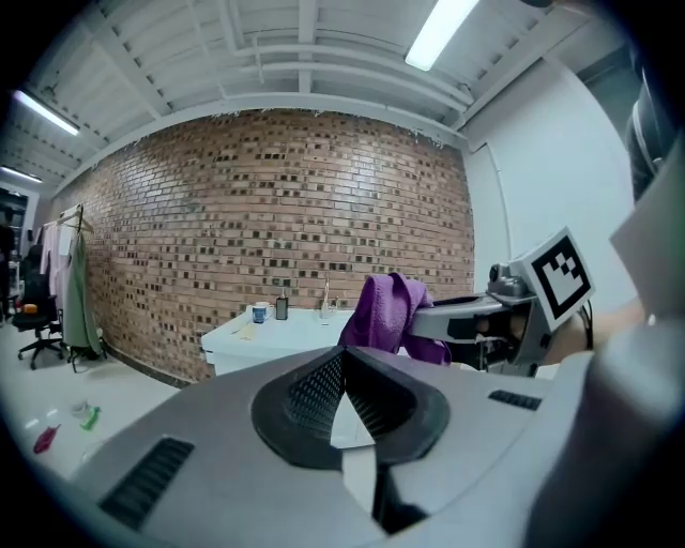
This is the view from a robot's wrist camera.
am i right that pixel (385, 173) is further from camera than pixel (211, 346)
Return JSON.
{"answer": true}
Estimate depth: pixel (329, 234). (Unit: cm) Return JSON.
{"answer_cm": 106.0}
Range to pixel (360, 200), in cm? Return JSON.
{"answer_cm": 109.8}
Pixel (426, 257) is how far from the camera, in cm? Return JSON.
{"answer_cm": 118.9}
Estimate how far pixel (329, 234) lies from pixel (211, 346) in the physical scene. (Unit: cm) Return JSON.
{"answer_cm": 88.1}
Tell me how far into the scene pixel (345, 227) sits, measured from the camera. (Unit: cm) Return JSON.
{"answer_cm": 107.8}
